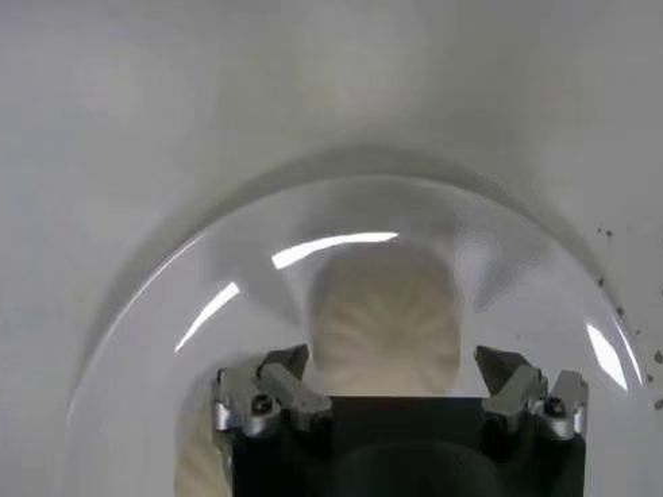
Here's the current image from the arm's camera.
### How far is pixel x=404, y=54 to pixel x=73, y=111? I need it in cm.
18.6

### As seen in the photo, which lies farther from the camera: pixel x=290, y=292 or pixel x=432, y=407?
pixel x=290, y=292

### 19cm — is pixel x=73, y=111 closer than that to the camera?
no

